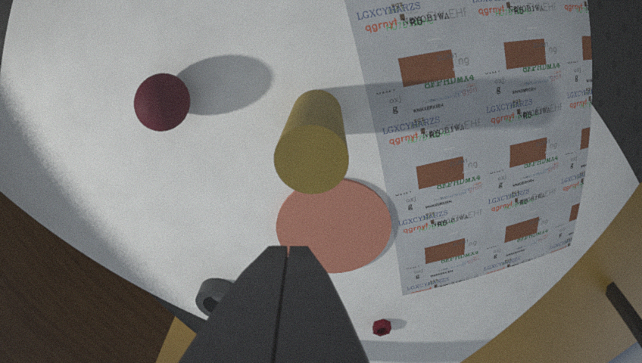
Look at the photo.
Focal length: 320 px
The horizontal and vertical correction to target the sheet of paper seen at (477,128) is 13.6 cm right and 1.1 cm up.
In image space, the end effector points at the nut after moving down.
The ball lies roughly 13.8 cm from the fingertips.
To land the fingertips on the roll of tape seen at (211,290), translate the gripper 9.5 cm left, 14.9 cm down and 12.4 cm forward.
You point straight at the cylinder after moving 0.8 cm right and 2.5 cm up.
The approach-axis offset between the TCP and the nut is 12.7 cm.
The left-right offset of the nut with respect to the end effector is 8.1 cm right.
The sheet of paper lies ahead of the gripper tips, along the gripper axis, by 13.0 cm.
